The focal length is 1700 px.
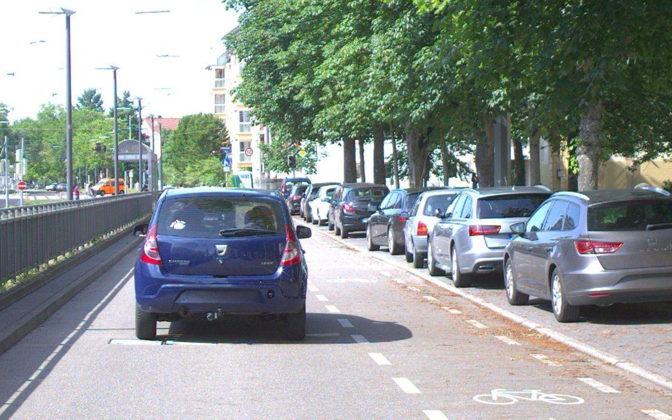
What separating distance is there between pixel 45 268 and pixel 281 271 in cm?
790

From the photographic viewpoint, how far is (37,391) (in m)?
12.5

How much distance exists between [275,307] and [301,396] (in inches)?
136

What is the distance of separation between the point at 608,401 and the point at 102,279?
13894 millimetres

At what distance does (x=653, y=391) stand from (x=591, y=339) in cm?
412

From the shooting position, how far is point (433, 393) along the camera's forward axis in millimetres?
12668

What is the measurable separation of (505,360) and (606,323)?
151 inches

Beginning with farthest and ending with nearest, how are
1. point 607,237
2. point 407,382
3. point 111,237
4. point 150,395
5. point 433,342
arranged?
point 111,237 > point 607,237 > point 433,342 > point 407,382 > point 150,395

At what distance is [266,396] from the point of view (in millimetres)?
12398

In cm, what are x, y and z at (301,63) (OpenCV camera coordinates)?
(-134, -563, 6560)

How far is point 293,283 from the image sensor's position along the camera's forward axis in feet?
52.3

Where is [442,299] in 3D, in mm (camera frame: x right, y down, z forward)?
(1439, 1196, 23014)

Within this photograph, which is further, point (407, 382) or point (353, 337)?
point (353, 337)

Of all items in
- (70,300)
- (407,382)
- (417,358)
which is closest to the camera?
(407,382)

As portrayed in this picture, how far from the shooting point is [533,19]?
71.7 feet

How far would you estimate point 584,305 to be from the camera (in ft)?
61.4

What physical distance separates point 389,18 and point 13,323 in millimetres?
34674

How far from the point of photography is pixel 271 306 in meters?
15.9

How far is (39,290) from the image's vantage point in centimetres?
2101

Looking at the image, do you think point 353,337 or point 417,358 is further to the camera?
point 353,337

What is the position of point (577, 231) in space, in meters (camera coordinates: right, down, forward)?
(2.62, 0.24, 18.53)

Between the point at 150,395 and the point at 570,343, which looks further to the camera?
the point at 570,343

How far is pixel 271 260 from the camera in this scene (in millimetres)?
15916
